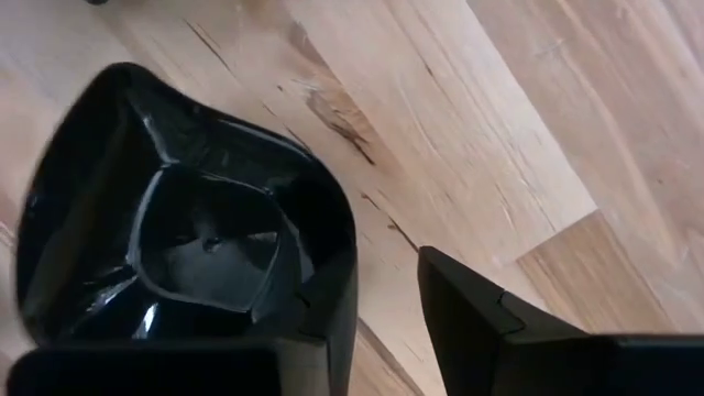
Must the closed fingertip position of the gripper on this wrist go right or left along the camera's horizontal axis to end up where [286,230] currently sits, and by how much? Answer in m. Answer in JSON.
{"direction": "left", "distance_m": 0.034}

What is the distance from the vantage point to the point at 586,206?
0.12 metres

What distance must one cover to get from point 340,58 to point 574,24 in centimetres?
7.0

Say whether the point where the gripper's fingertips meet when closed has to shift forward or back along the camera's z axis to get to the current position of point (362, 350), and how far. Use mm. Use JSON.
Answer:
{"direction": "forward", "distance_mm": 24}

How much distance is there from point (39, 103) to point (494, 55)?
152mm

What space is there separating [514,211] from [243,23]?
0.348 ft

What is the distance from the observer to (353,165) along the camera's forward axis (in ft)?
0.39

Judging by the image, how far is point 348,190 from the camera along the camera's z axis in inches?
4.73

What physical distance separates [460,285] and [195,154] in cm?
9.1

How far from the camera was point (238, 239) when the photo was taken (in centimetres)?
11.9

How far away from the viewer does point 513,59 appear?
4.23 inches

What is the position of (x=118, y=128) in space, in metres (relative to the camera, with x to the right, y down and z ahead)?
(-0.077, -0.023, 0.114)

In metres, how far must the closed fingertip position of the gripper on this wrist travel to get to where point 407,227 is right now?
0.02

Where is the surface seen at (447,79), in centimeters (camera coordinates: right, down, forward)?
(2.8, -3.7, 11.0)

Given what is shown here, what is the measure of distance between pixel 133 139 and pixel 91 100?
0.02 metres

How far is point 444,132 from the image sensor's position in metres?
0.11

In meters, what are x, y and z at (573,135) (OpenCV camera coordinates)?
(0.068, -0.020, 0.111)

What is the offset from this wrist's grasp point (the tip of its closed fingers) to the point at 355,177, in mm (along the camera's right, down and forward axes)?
(-11, -26, 10)

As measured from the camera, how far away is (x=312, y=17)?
109mm

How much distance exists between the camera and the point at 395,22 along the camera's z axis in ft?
0.35

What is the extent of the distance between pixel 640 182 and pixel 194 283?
0.15 m

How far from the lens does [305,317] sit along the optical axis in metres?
0.06
